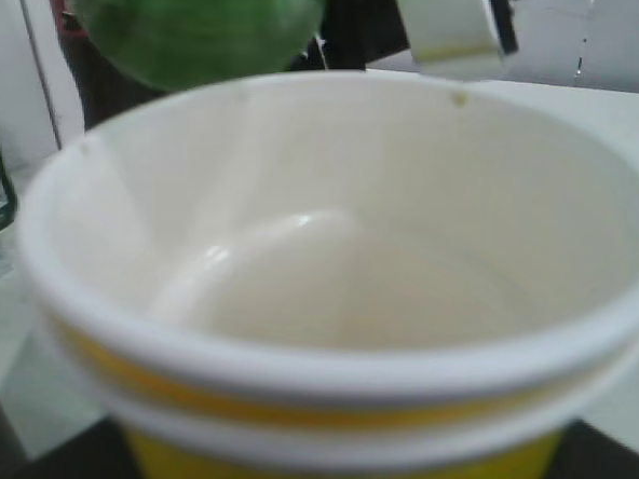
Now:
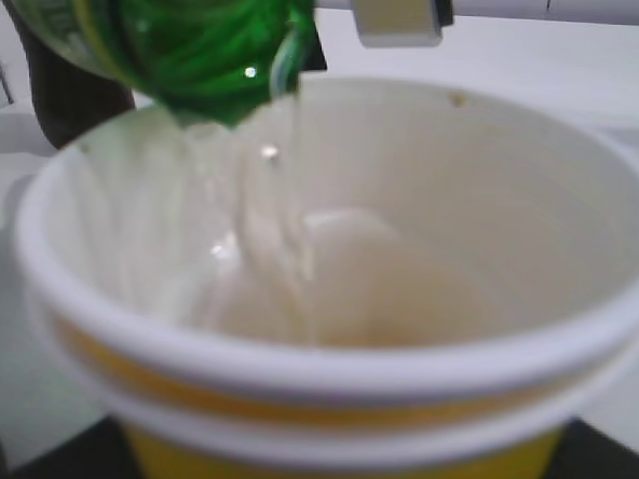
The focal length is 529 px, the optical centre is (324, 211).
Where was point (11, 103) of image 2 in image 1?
[62, 151]
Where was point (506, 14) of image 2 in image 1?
[537, 76]
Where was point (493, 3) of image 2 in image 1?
[524, 65]
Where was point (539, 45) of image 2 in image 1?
[570, 109]
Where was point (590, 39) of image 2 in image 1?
[622, 104]
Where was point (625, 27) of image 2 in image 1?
out of view
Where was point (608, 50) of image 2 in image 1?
out of view
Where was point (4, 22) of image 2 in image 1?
[61, 76]
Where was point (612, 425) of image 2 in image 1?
out of view
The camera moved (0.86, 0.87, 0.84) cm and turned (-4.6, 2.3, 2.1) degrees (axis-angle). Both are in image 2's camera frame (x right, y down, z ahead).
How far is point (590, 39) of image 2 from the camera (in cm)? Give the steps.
Match in image 1: (622, 104)
Lens distortion: small
Corrected for the turn = (622, 104) rotated by (4.6, -2.3, -2.1) degrees = (595, 51)
Shift in y = 51 − 39 = 12 px
Pixels from centre = 51 − 211 = -160 px
Depth = (focal length × move down − pixels from centre × move ahead) ÷ shift = (529 × 0.87 − (-160) × 0.84) ÷ 12 = (460.23 − (-134.4)) ÷ 12 = 594.63 ÷ 12 = 49.6 cm
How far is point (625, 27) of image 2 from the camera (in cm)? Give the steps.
Match in image 1: out of view, so can't triangulate
Depth by eye ≈ 52.6 cm
